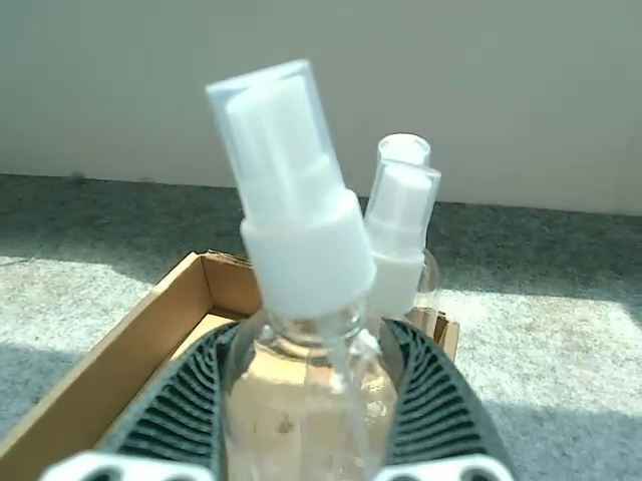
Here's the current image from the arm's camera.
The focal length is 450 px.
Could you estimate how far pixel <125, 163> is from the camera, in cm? ~39.6 centimetres
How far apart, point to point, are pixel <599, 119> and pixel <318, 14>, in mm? ~220 millimetres
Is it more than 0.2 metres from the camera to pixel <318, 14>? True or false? true
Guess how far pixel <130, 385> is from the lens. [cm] ~22.4 centimetres
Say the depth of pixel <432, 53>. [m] ~0.321 metres
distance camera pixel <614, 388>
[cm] ~24.3 centimetres
